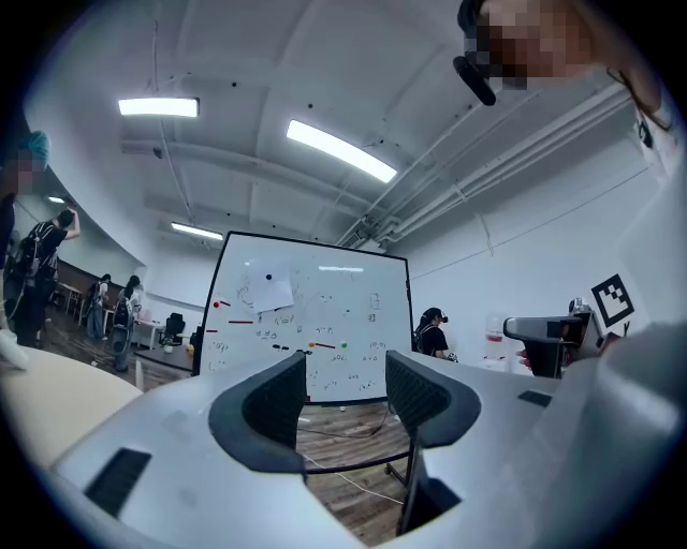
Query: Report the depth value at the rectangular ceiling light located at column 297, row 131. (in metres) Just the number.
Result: 1.199
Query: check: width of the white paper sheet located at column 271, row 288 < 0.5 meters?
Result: yes
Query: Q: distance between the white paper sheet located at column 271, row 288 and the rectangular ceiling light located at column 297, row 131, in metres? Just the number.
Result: 1.477
